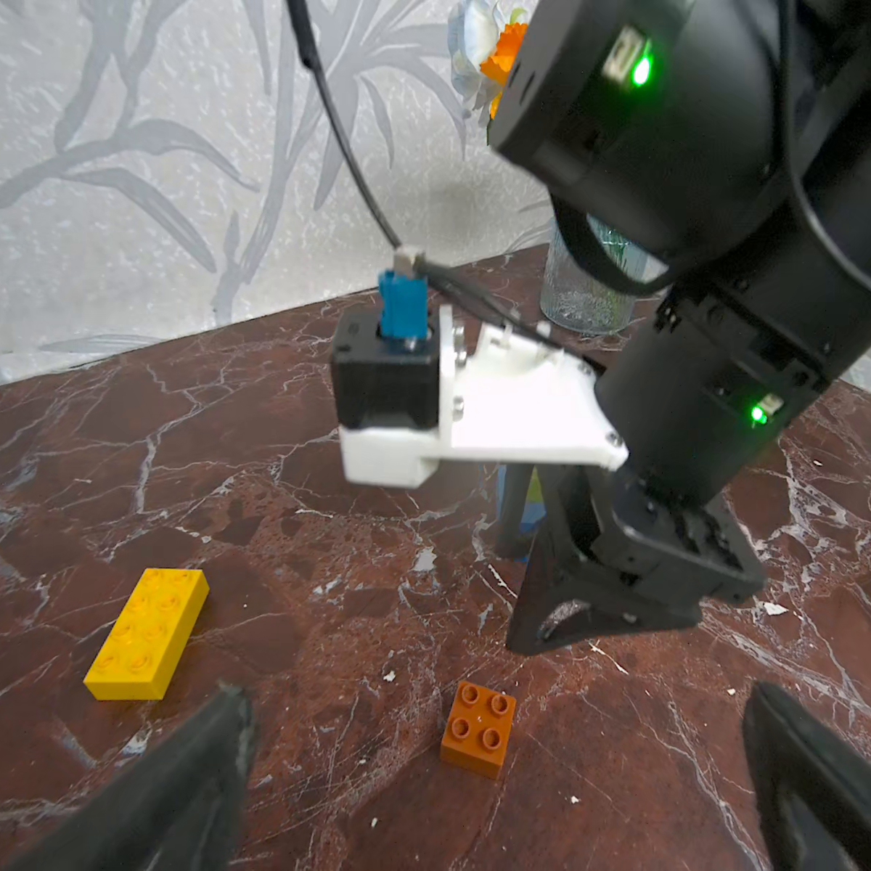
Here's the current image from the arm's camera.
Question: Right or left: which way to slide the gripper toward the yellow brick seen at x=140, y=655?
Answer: Left

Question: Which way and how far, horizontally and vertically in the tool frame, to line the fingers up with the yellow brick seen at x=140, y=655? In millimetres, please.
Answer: 186 millimetres left, then 124 millimetres down

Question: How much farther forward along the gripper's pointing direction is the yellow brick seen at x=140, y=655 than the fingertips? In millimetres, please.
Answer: About 116 millimetres

